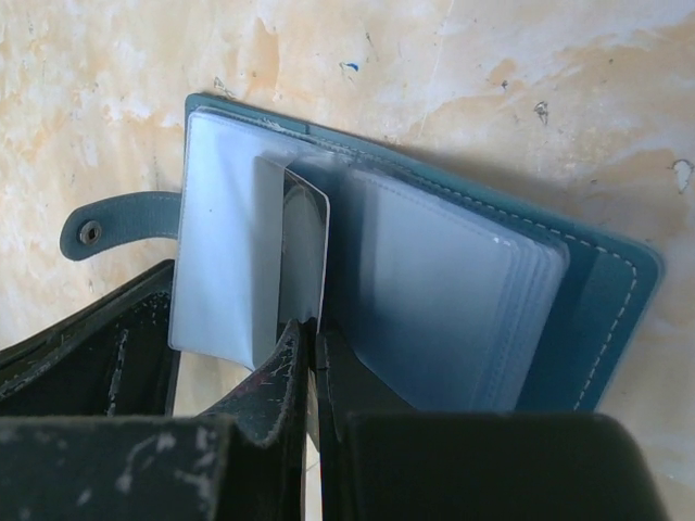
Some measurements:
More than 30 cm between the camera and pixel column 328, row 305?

No

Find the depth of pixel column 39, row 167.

27.8 cm

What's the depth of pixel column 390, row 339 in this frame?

13.2 cm

